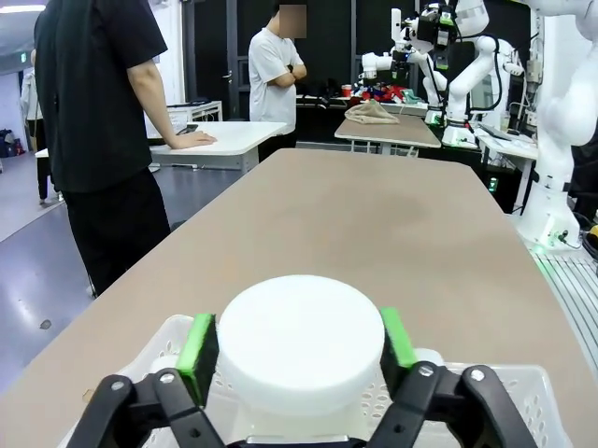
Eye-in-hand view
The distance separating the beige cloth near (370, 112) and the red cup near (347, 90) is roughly 190.6 centimetres.
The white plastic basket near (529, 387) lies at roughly 18.2 centimetres from the camera.
